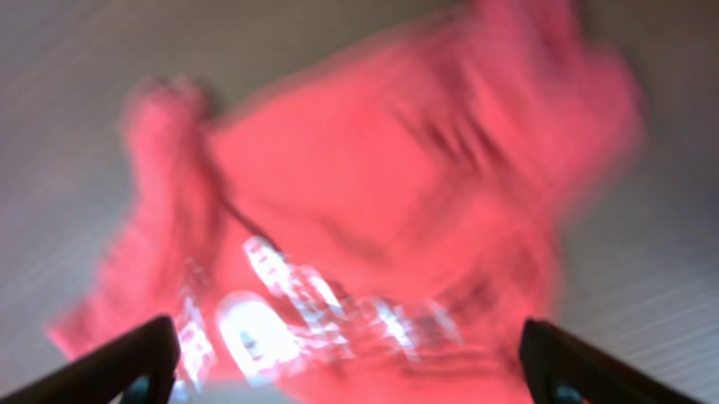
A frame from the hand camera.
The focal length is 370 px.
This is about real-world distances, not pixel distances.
- Distance (pixel 685,274, pixel 448,213): 15.3 cm
- Distance (pixel 681,98, pixel 501,355): 21.5 cm
- pixel 435,333 to pixel 283,30 straight line: 30.1 cm
- pixel 448,213 distance from lens: 27.9 cm
- pixel 685,274 depth estimate: 23.1 cm
